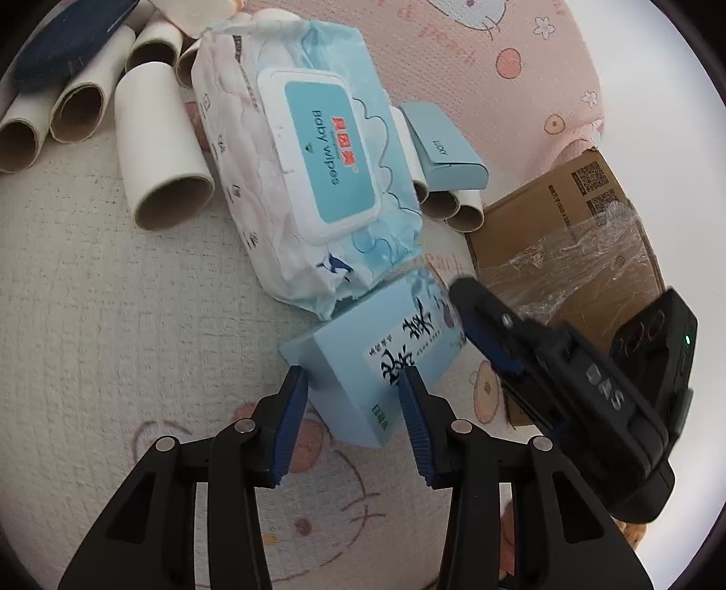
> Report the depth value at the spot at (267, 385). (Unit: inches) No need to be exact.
Approx. 5 in
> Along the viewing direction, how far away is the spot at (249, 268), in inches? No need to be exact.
Approx. 5 in
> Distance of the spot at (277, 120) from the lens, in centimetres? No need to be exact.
Approx. 10 cm
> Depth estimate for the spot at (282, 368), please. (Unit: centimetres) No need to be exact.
Approx. 13 cm
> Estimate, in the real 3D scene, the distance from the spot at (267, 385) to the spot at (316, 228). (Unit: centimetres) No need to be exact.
Approx. 8 cm
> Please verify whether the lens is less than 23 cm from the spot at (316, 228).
Yes
